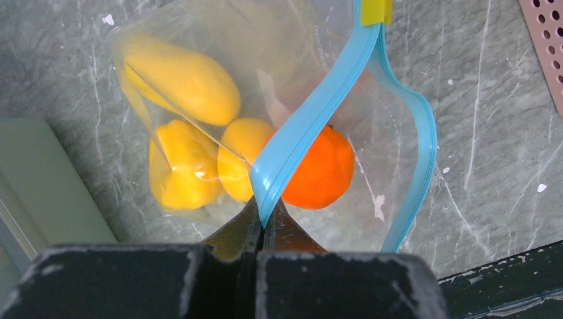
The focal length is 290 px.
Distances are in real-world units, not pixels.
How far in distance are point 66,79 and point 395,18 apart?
361 mm

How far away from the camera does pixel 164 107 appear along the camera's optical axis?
0.284 meters

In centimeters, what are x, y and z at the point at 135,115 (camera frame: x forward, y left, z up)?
(32.5, 16.6, 5.2)

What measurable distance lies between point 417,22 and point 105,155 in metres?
0.373

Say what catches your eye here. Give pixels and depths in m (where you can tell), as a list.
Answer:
- teal-blue zipper (312, 119): 0.099 m
- lemon (241, 156): 0.253 m
- clear zip-top bag (265, 40)
- orange ball (321, 169): 0.209 m
- oblong yellow fruit (183, 80): 0.257 m
- yellow bell pepper (176, 169): 0.264 m

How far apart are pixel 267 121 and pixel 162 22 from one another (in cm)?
14.9

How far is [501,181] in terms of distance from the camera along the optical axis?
1.035 ft

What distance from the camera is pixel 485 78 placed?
289 millimetres

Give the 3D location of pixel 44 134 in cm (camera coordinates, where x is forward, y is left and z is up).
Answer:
(31.5, 26.2, 3.0)

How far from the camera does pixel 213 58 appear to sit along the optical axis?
0.294 meters

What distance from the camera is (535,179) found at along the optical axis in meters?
0.312

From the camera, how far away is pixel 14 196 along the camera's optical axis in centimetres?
25.6

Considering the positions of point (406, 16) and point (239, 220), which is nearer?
point (239, 220)

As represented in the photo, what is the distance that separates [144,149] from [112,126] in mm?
45

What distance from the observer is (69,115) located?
331mm

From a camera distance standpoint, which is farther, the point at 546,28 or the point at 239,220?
the point at 546,28

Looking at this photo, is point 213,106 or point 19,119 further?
point 19,119

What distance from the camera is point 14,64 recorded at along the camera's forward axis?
319mm
